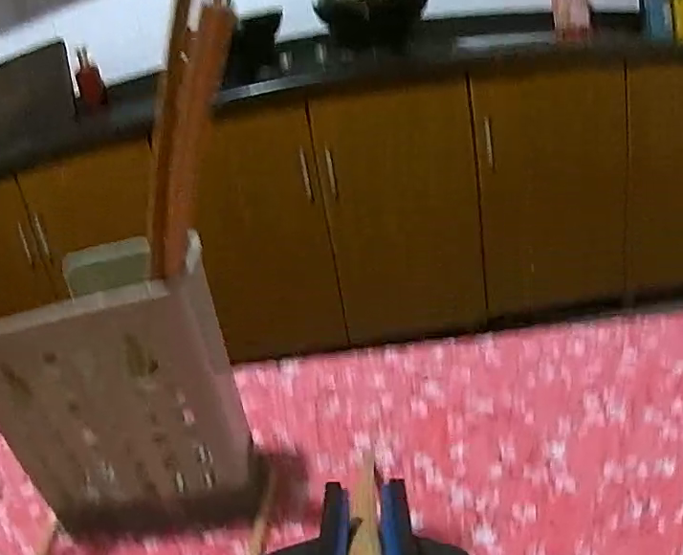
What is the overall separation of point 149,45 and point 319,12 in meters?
0.62

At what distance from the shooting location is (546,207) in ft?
4.75

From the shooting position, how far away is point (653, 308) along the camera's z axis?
1566mm

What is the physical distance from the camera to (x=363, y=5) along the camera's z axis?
143.4 cm

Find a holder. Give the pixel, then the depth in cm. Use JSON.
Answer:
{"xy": [118, 384], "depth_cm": 25.9}

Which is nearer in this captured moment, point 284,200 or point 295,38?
point 284,200

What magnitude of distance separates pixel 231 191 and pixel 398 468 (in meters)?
1.16

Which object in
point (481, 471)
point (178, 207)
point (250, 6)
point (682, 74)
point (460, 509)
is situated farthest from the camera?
point (250, 6)

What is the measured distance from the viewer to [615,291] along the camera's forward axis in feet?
5.10

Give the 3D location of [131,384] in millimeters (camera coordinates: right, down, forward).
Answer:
(-99, 48, 260)

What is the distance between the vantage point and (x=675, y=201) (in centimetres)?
144.0

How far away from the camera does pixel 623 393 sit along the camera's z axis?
34.3 centimetres

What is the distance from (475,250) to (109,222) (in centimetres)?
93.5

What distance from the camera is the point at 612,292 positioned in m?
1.55

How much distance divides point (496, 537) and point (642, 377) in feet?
0.56

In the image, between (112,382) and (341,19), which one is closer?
(112,382)

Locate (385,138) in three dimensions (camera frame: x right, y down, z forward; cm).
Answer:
(10.2, -33.1, 136.4)

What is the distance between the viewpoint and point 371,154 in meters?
1.38
